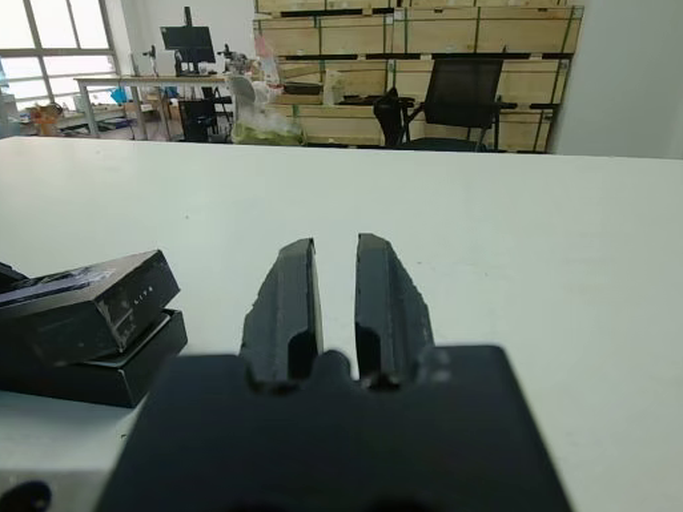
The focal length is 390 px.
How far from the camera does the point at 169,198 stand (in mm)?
451

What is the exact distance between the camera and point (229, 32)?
3523 millimetres

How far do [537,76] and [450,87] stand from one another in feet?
1.797

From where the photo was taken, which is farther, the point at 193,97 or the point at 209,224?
the point at 193,97

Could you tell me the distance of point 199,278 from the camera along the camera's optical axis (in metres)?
0.282

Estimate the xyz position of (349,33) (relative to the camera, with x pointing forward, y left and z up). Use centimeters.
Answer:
(245.1, -4.9, 136.7)

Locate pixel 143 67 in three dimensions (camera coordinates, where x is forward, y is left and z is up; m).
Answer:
(3.519, 1.754, 1.672)

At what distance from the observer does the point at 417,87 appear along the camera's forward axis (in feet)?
7.909

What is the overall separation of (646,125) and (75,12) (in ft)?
16.307

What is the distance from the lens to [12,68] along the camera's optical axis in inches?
133.65

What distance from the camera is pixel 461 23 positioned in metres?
2.222

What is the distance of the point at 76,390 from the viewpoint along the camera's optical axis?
0.176 meters

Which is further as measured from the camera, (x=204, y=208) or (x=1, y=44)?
(x=1, y=44)

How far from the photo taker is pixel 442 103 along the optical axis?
211.2cm

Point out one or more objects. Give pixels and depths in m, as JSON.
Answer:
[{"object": "lid", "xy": [69, 301], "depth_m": 0.164}, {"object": "box", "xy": [104, 367], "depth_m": 0.169}]

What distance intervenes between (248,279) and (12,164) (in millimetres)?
601

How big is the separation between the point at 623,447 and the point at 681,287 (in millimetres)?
168

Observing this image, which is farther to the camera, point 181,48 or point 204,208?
point 181,48
